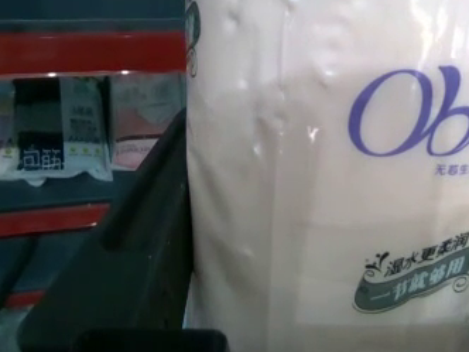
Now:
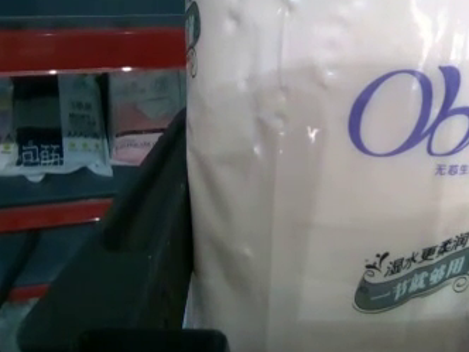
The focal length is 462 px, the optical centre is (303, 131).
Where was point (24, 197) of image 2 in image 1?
[25, 201]
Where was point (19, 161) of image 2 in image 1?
[20, 166]
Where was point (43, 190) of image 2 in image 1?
[43, 194]
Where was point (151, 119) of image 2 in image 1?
[152, 124]
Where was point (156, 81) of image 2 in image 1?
[157, 86]
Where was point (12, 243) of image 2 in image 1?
[10, 249]
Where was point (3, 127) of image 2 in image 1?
[4, 132]
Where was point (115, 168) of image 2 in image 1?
[115, 173]
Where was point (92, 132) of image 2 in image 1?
[93, 137]
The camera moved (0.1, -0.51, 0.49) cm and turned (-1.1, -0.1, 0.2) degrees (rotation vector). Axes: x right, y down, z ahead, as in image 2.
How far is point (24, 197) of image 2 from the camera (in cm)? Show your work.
Same point in image 1: (25, 201)
Lens distortion: small
Corrected for the turn = (25, 201) rotated by (1.1, 0.1, -0.2) degrees = (27, 193)
Shift in y = 193 - 197 = -4 px, too small to triangulate
Depth by eye ≈ 68.8 cm
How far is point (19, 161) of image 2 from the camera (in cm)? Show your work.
Same point in image 1: (20, 166)
Lens distortion: small
Corrected for the turn = (20, 166) rotated by (1.1, 0.1, -0.2) degrees = (22, 158)
Shift in x = 22 - 19 = 3 px, too small to triangulate
Depth by eye ≈ 66.8 cm
